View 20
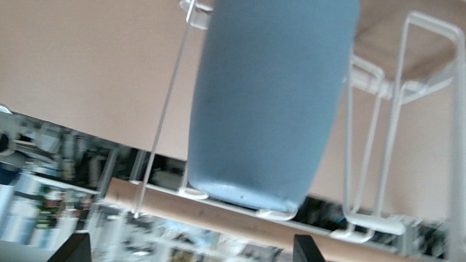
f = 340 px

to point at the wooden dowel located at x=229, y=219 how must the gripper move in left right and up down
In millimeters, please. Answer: 19 right, 8 up
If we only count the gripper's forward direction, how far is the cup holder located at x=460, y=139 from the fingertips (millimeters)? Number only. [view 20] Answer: 67
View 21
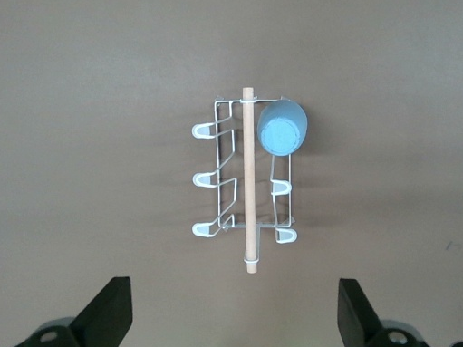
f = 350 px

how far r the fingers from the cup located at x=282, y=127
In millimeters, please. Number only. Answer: 324
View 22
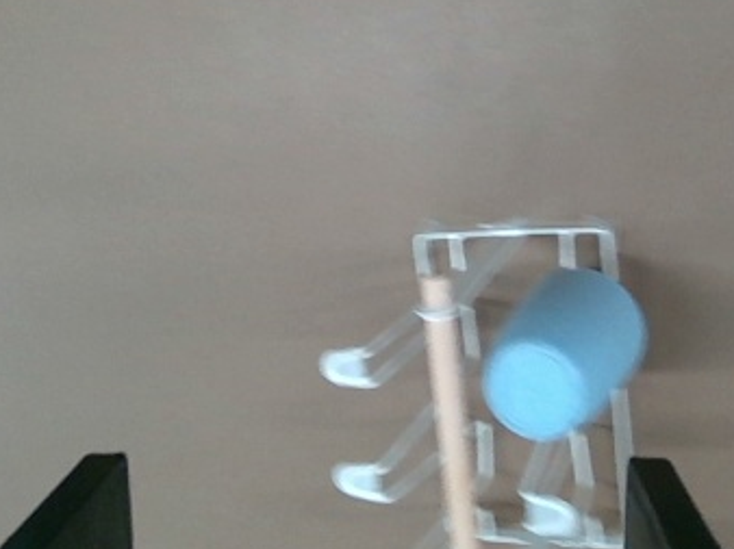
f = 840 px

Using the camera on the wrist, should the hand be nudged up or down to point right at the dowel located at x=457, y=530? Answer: down
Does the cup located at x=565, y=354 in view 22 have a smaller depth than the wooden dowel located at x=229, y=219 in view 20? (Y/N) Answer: N.
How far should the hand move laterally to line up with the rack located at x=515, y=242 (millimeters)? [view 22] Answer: 68 right
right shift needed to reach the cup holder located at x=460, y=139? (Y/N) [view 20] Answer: Y.
